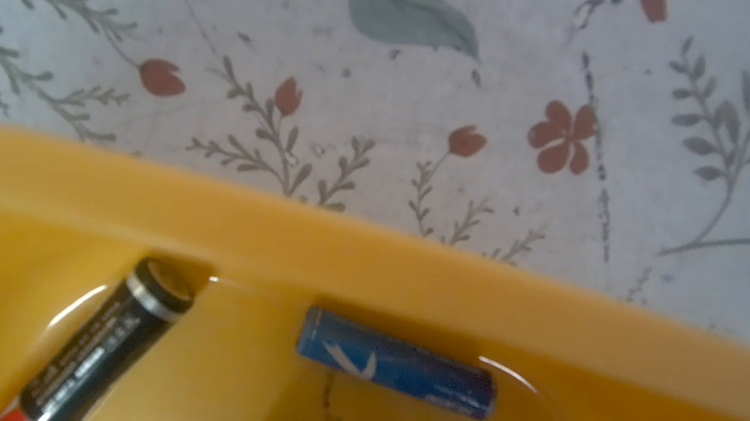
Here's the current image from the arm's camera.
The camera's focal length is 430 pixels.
Give an estimate of the overall length of the blue battery. Roughly is fine. Answer: I'd say 4 cm.
I'd like the distance from the camera to the blue battery. Roughly is fine. Answer: The blue battery sits about 9 cm away.
